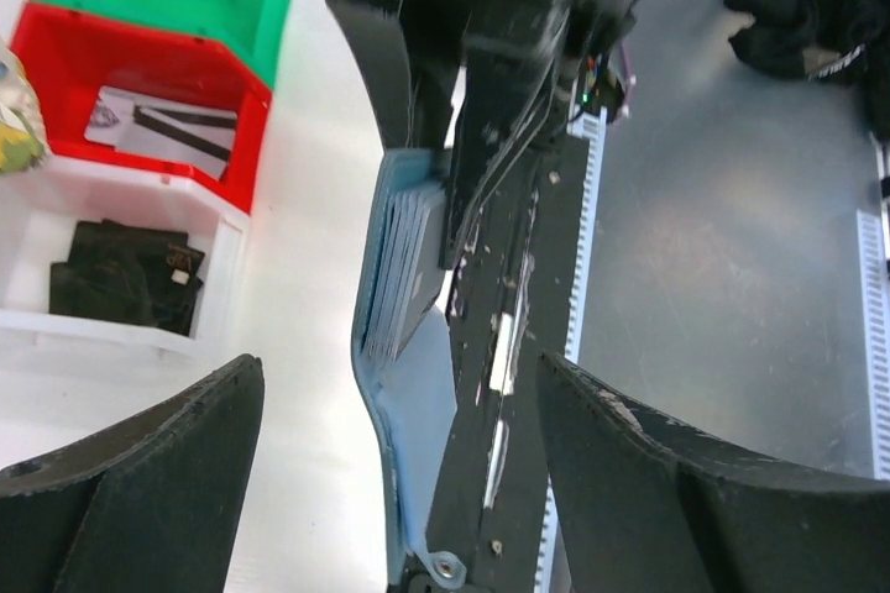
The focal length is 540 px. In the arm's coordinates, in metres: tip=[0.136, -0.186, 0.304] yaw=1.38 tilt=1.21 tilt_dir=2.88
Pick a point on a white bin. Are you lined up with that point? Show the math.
White bin: at (223, 266)
Going straight down, the gripper lands at: (381, 383)
Offset right in the picture ≈ -0.090 m
Offset up in the picture ≈ 0.121 m
Picture right, in the arm's axes = (cos(yaw), sin(yaw)) = (cos(1.38), sin(1.38)) = (0.190, 0.982)
Picture up, in the arm's axes = (-sin(yaw), cos(yaw)) = (-0.982, 0.190)
Move = offset right · picture right + offset up · picture up = -0.090 · (0.190, 0.982) + 0.121 · (-0.982, 0.190) = (-0.136, -0.065) m
Goal = tip + move = (0.136, -0.186) + (-0.136, -0.065) = (0.000, -0.251) m
Length of the move = √((-0.136)² + (-0.065)²) = 0.151 m
Lined up (within 0.02 m)? 0.151 ≥ 0.02, so no
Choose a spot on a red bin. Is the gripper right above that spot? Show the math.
Red bin: at (244, 136)
Going straight down, the gripper lands at: (381, 383)
Offset right in the picture ≈ -0.083 m
Offset up in the picture ≈ 0.231 m
Picture right, in the arm's axes = (cos(yaw), sin(yaw)) = (cos(1.38), sin(1.38)) = (0.190, 0.982)
Picture up, in the arm's axes = (-sin(yaw), cos(yaw)) = (-0.982, 0.190)
Move = offset right · picture right + offset up · picture up = -0.083 · (0.190, 0.982) + 0.231 · (-0.982, 0.190) = (-0.243, -0.038) m
Goal = tip + move = (0.136, -0.186) + (-0.243, -0.038) = (-0.107, -0.224) m
Length of the move = √((-0.243)² + (-0.038)²) = 0.246 m
Lined up (within 0.02 m)? 0.246 ≥ 0.02, so no
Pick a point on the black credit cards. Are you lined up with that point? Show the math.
Black credit cards: at (126, 278)
Going straight down, the gripper lands at: (381, 383)
Offset right in the picture ≈ -0.165 m
Offset up in the picture ≈ 0.116 m
Picture right, in the arm's axes = (cos(yaw), sin(yaw)) = (cos(1.38), sin(1.38)) = (0.190, 0.982)
Picture up, in the arm's axes = (-sin(yaw), cos(yaw)) = (-0.982, 0.190)
Move = offset right · picture right + offset up · picture up = -0.165 · (0.190, 0.982) + 0.116 · (-0.982, 0.190) = (-0.145, -0.140) m
Goal = tip + move = (0.136, -0.186) + (-0.145, -0.140) = (-0.009, -0.326) m
Length of the move = √((-0.145)² + (-0.140)²) = 0.202 m
Lined up (within 0.02 m)? 0.202 ≥ 0.02, so no
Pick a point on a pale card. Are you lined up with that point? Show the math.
Pale card: at (163, 124)
Going straight down, the gripper lands at: (381, 383)
Offset right in the picture ≈ -0.156 m
Offset up in the picture ≈ 0.258 m
Picture right, in the arm's axes = (cos(yaw), sin(yaw)) = (cos(1.38), sin(1.38)) = (0.190, 0.982)
Picture up, in the arm's axes = (-sin(yaw), cos(yaw)) = (-0.982, 0.190)
Move = offset right · picture right + offset up · picture up = -0.156 · (0.190, 0.982) + 0.258 · (-0.982, 0.190) = (-0.283, -0.104) m
Goal = tip + move = (0.136, -0.186) + (-0.283, -0.104) = (-0.147, -0.290) m
Length of the move = √((-0.283)² + (-0.104)²) = 0.302 m
Lined up (within 0.02 m)? 0.302 ≥ 0.02, so no
